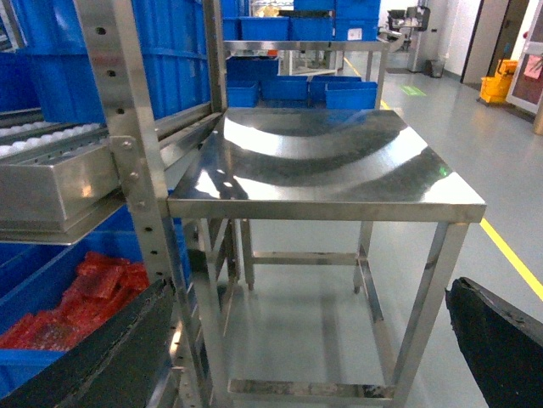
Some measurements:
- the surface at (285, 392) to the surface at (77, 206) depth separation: 49.0 cm
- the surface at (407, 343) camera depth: 79.0 cm
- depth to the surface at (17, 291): 80.3 cm
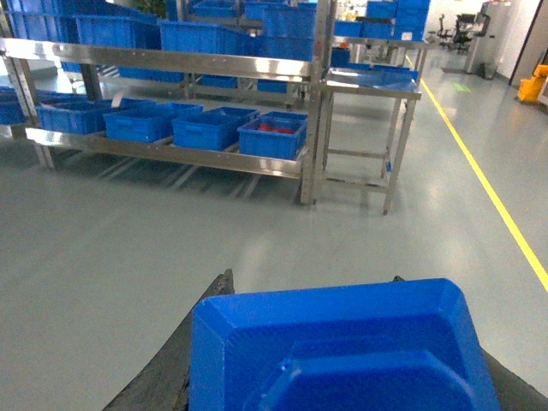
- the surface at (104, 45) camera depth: 192.4 cm
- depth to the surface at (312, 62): 183.8 cm
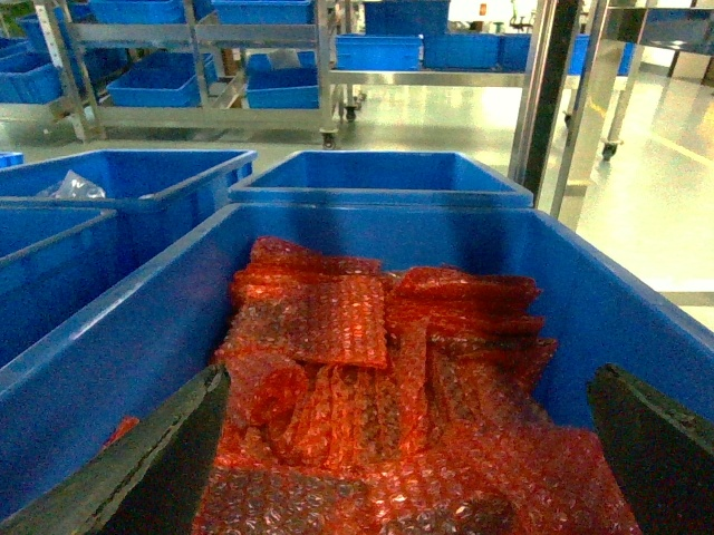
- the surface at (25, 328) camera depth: 36.5 cm
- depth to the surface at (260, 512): 21.4 cm
